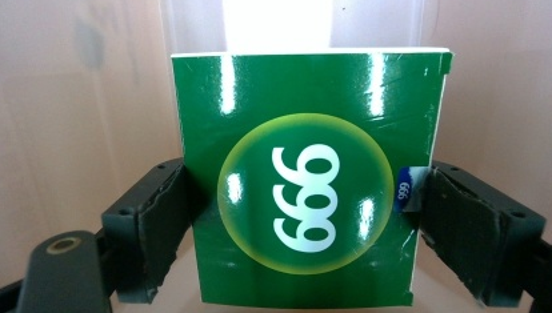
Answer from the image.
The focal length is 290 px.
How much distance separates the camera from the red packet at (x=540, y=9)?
not visible
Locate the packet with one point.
(x=308, y=176)
